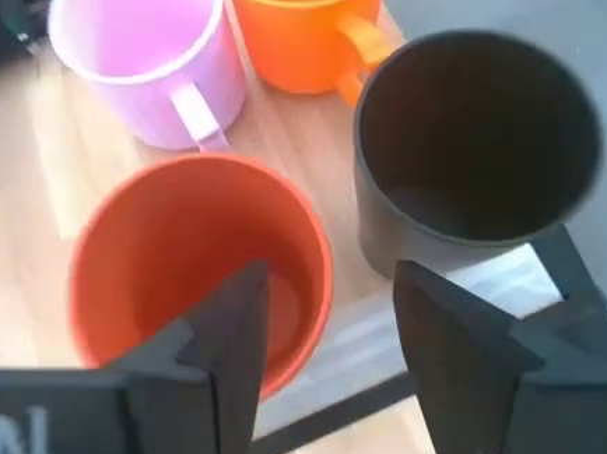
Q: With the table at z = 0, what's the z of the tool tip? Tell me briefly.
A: I'd estimate 291 mm.
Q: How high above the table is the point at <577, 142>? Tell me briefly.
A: Its height is 261 mm.
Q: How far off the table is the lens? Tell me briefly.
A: It's 401 mm up.
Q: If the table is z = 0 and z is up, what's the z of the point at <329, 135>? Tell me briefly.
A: Its height is 148 mm.
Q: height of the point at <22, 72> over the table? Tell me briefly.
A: Its height is 0 mm.
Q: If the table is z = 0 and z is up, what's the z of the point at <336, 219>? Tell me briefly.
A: Its height is 149 mm.
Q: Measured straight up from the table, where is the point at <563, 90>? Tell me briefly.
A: Its height is 266 mm.
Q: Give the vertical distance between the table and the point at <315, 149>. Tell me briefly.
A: Its height is 148 mm.
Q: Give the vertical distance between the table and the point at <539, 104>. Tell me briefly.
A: It's 254 mm up.
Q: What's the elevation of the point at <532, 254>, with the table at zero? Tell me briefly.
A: It's 147 mm up.
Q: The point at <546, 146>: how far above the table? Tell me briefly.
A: It's 246 mm up.
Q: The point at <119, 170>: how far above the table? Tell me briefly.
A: It's 0 mm up.
